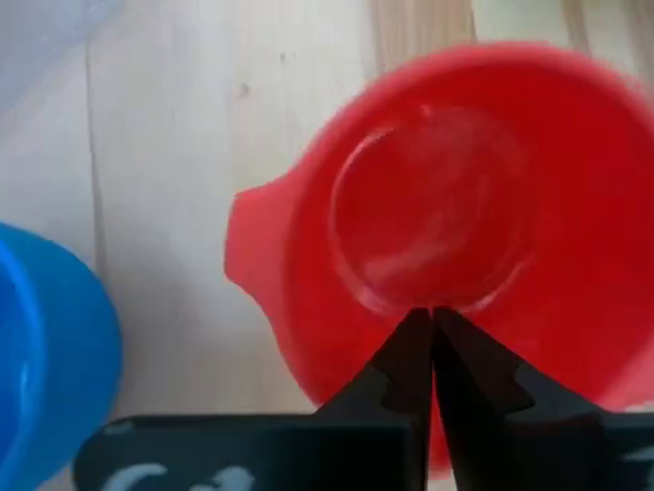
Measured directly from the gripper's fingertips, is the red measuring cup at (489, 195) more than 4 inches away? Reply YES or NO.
NO
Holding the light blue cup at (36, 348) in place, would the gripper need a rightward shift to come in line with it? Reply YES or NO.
NO
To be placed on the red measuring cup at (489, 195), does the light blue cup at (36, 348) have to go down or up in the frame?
up
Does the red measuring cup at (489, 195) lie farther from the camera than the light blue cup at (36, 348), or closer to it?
farther
